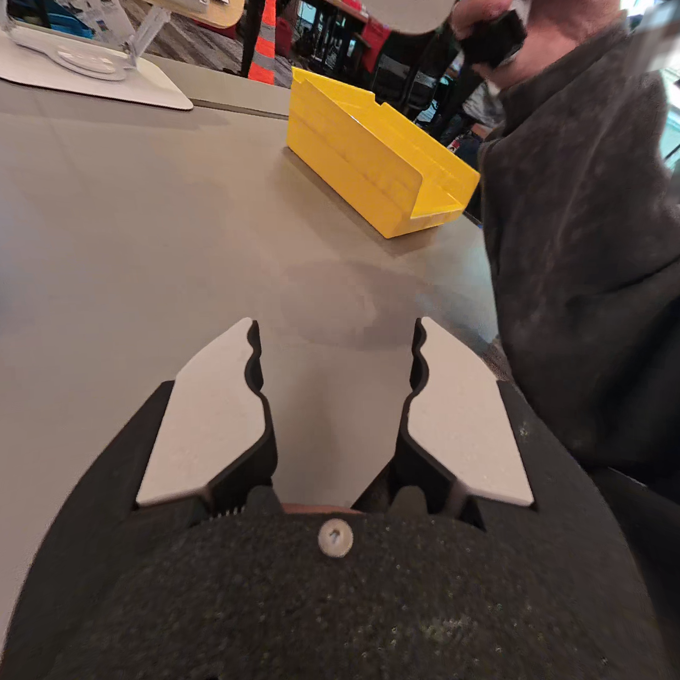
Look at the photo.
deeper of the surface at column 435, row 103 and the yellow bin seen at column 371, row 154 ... surface at column 435, row 103
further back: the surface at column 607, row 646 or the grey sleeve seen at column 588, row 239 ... grey sleeve seen at column 588, row 239
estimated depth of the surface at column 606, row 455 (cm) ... 26.7
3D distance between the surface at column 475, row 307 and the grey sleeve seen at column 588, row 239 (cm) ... 18.1
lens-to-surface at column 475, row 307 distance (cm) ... 42.4
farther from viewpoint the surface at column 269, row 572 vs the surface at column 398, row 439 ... surface at column 398, row 439
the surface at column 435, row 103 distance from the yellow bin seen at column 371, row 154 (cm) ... 517.4
